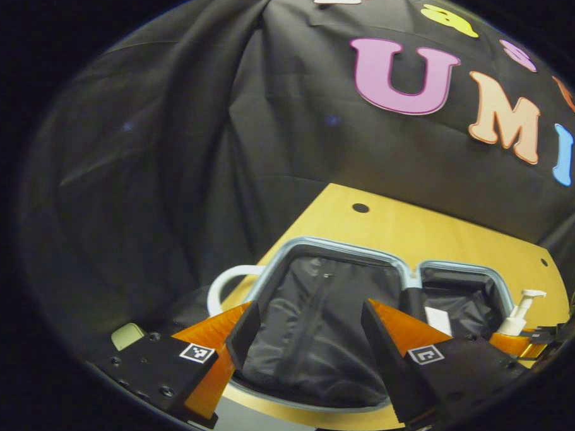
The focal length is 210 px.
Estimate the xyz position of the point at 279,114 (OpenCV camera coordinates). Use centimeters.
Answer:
(-3.9, -39.2, 61.5)

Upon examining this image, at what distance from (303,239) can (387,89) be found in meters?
0.523

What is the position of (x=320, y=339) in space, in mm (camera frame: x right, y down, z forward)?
(35, 174, 204)

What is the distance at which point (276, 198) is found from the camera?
82.4cm

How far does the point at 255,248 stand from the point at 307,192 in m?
0.423

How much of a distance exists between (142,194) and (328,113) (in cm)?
61.2

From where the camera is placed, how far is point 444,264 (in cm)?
27.1

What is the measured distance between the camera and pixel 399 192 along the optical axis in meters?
0.611

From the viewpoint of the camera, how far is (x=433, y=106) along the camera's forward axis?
375mm

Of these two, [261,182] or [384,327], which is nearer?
[384,327]

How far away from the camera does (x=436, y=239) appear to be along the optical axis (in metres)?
0.441

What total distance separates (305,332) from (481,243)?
0.622m

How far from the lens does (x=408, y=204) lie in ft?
1.992

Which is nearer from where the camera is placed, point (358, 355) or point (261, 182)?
point (358, 355)

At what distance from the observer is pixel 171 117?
0.430 meters

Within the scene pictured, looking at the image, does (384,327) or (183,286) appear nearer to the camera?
(384,327)

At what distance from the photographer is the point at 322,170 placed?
696 mm

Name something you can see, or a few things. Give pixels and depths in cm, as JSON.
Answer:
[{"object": "white tube", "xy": [437, 320], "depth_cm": 22.2}]
